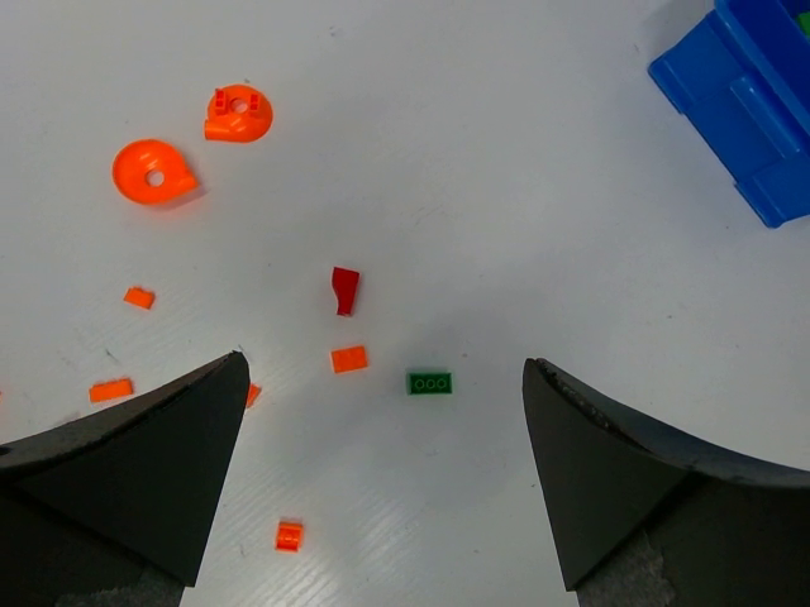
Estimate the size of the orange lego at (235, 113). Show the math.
True span ~ 4.6 cm
Edges: (208, 110), (272, 117)
Span in the image = sqrt((272 - 208)**2 + (117 - 110)**2) = 64 px
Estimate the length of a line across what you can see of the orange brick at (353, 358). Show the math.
True span ~ 2.3 cm
Edges: (333, 362), (365, 356)
Span in the image = sqrt((365 - 333)**2 + (362 - 356)**2) = 33 px
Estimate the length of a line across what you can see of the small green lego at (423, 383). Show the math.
True span ~ 3.1 cm
Edges: (407, 384), (450, 382)
Span in the image = sqrt((450 - 407)**2 + (384 - 382)**2) = 43 px
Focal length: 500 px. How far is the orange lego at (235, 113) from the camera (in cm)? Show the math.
Distance = focal length * true span / span in the image = 500 * 4.6 / 64 = 35.9 cm
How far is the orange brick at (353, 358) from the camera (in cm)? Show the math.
Distance = focal length * true span / span in the image = 500 * 2.3 / 33 = 34.8 cm
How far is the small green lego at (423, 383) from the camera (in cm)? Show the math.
Distance = focal length * true span / span in the image = 500 * 3.1 / 43 = 36.0 cm
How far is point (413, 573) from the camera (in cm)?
34.7
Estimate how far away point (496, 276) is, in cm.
39.3
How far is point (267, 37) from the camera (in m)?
0.39
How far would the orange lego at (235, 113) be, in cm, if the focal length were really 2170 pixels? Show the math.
Distance = focal length * true span / span in the image = 2170 * 4.6 / 64 = 156.0 cm
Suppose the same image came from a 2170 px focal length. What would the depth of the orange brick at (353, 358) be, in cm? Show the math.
Distance = focal length * true span / span in the image = 2170 * 2.3 / 33 = 151.2 cm
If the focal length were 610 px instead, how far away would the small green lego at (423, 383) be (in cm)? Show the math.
Distance = focal length * true span / span in the image = 610 * 3.1 / 43 = 44.0 cm
